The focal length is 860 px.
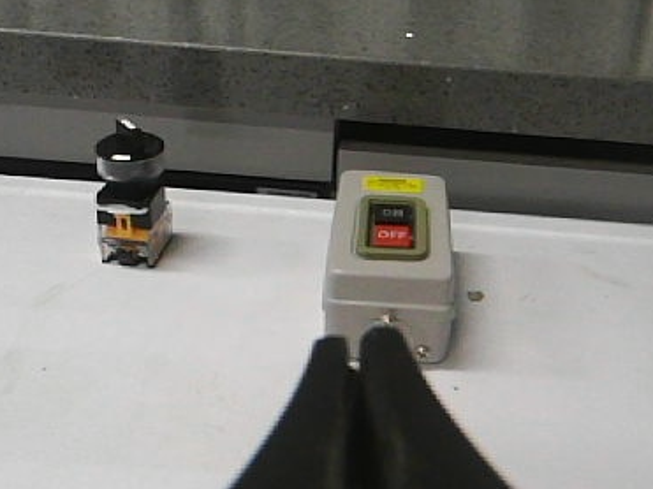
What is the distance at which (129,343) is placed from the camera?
410 mm

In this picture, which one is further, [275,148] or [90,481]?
[275,148]

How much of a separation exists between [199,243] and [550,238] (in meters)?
0.202

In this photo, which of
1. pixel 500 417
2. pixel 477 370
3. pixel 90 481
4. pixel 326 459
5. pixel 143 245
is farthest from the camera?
pixel 143 245

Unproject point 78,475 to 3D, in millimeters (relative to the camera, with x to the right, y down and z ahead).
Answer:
(-94, 87, 344)

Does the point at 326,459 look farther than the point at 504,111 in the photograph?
No

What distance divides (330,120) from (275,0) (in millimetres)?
112

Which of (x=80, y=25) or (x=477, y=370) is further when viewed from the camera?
(x=80, y=25)

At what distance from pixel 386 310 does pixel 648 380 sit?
0.411ft

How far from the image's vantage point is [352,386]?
97mm

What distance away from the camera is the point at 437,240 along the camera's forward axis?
0.403 m

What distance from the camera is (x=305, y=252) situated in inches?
19.02

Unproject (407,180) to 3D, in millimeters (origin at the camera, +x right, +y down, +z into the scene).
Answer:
(42, -34, 451)

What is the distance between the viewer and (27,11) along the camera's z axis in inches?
20.74

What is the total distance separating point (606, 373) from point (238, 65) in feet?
0.834

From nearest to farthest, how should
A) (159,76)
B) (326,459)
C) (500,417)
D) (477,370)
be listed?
(326,459)
(500,417)
(477,370)
(159,76)

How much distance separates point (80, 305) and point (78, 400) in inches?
2.70

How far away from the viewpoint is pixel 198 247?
0.482 meters

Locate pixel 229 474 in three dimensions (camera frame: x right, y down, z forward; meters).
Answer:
(-0.037, 0.088, 0.347)

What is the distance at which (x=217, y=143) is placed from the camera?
0.532 meters

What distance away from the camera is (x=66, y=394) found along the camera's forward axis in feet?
1.247

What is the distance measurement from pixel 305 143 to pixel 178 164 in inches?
3.24

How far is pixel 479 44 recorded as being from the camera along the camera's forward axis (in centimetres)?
50.9
